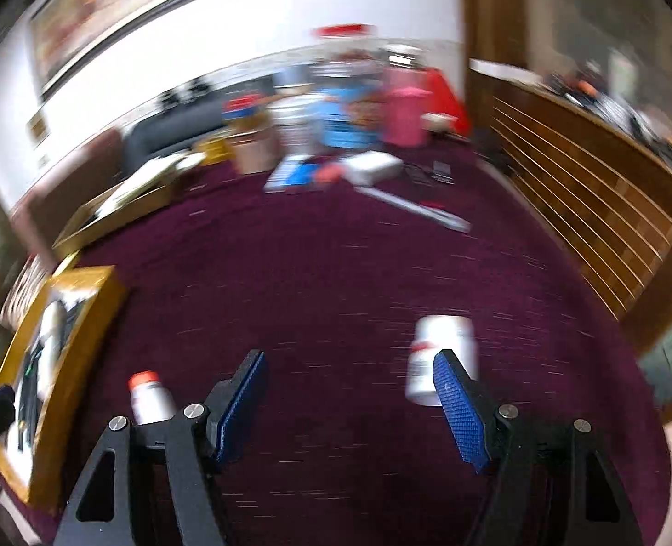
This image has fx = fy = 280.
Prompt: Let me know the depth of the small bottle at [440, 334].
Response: Approx. 18.0 cm.

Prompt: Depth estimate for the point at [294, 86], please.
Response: Approx. 46.5 cm.

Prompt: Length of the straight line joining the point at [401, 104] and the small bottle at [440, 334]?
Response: Approx. 37.6 cm.

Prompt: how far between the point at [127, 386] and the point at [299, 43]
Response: Approx. 174.0 cm.

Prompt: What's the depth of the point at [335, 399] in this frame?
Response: Approx. 18.2 cm.

